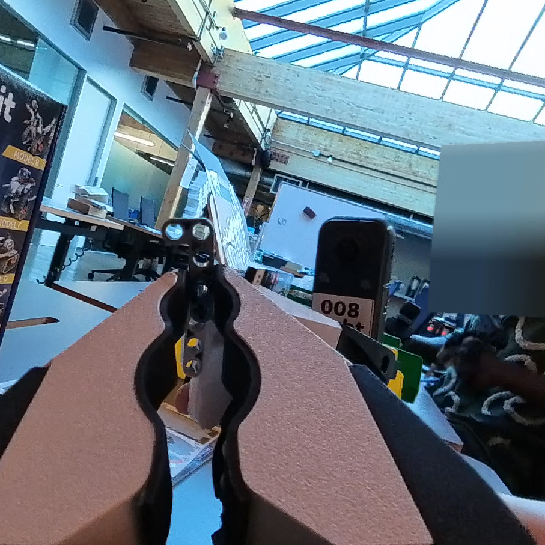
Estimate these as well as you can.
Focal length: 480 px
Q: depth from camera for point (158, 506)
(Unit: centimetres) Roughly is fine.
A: Looks like 7 cm.
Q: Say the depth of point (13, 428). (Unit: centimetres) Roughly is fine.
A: About 7 cm from the camera.
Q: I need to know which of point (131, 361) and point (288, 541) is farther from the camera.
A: My answer is point (131, 361).
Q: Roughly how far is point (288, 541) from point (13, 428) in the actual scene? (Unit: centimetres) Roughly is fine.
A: Close to 5 cm.
